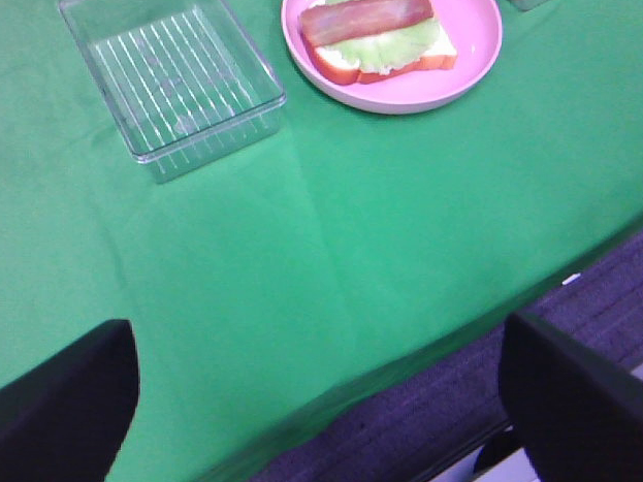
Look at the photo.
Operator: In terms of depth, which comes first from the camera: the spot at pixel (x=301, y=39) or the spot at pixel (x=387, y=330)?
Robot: the spot at pixel (x=387, y=330)
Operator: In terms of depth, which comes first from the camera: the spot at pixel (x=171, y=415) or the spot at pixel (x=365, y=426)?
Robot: the spot at pixel (x=171, y=415)
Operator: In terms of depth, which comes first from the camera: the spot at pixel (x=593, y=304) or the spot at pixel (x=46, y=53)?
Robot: the spot at pixel (x=46, y=53)
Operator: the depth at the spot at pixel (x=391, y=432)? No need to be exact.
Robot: roughly 117 cm
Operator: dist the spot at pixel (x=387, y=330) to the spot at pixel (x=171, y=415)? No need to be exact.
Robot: roughly 16 cm
